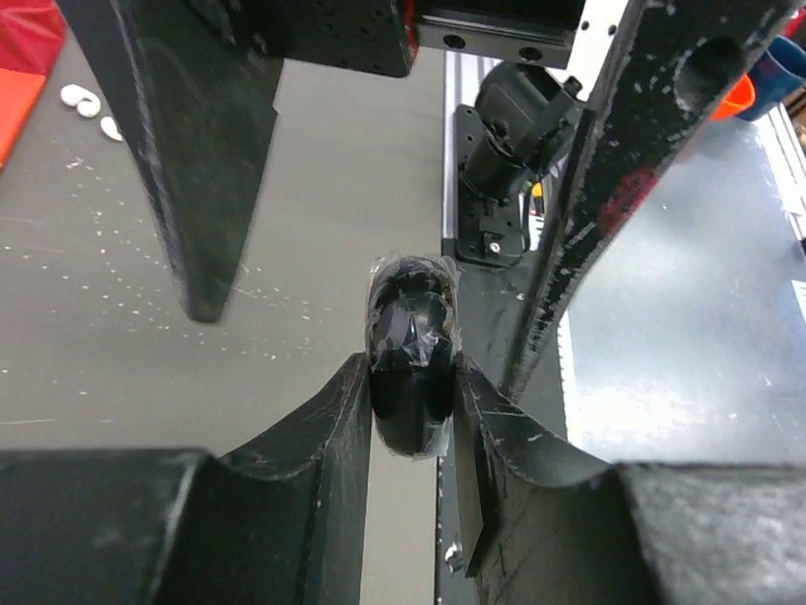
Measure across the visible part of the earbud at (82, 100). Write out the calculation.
Actual size ≈ 3.4 cm
Endpoints: (64, 87), (99, 113)
Size in the image = √((99 − 64)² + (113 − 87)²) = 44 px
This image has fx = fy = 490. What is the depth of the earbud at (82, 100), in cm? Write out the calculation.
Depth = focal length × actual size / size in the image = 490 × 3.4 / 44 = 37.9 cm
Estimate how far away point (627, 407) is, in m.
0.46
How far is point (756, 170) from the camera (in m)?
0.70
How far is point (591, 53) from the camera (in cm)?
35.3
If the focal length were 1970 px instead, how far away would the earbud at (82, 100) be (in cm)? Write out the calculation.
Depth = focal length × actual size / size in the image = 1970 × 3.4 / 44 = 152.2 cm
